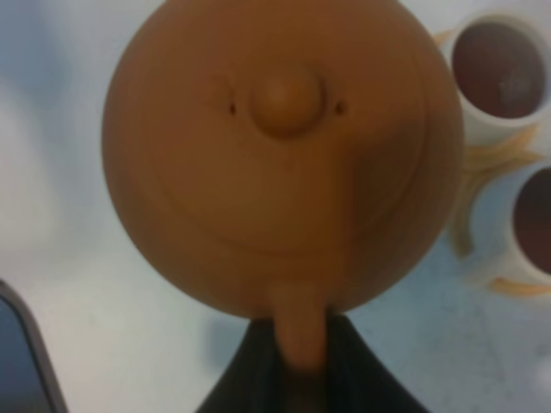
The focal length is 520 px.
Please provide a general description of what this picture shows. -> A rounded orange-brown vessel resembling a teapot is seen from above over a pale surface, with two white cups holding dark contents at the right and part of a dark, rounded-corner object at the lower left.
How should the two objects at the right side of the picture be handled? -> They should be kept upright and moved slowly so that the dark contents do not spill.
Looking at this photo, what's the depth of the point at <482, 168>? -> 25.7 cm
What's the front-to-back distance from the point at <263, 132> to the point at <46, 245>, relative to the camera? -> 10.7 cm
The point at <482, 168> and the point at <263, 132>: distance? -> 16.0 cm
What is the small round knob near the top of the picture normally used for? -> It is normally used as a grip for lifting a lid.
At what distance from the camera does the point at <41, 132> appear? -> 25.0 cm
